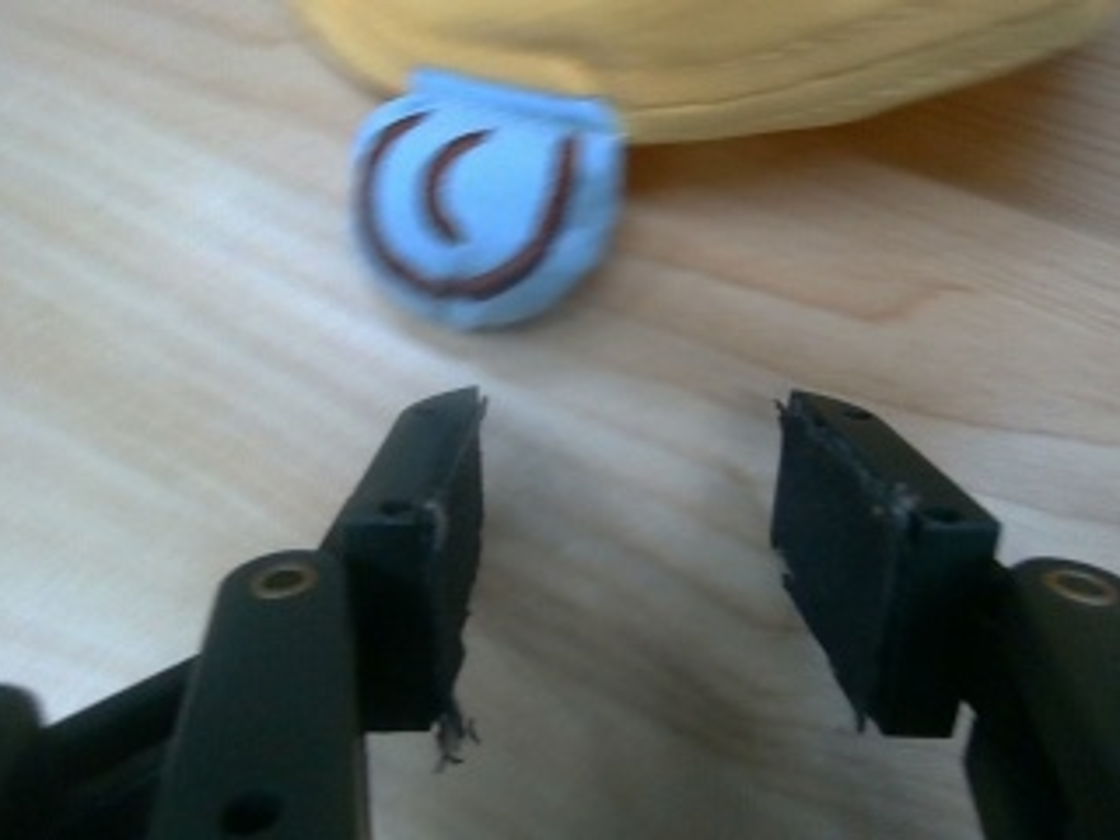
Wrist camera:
Input: How far should the jaws open to grab the blue disc, in m?
Output: Probably around 0.041 meters.
Input: Using depth, how far is the blue disc near column 491, row 201 from the yellow cloth near column 726, row 54, in m?
Output: Around 0.037 meters.
Input: What's the depth to the yellow cloth, in m?
Output: 0.093 meters.
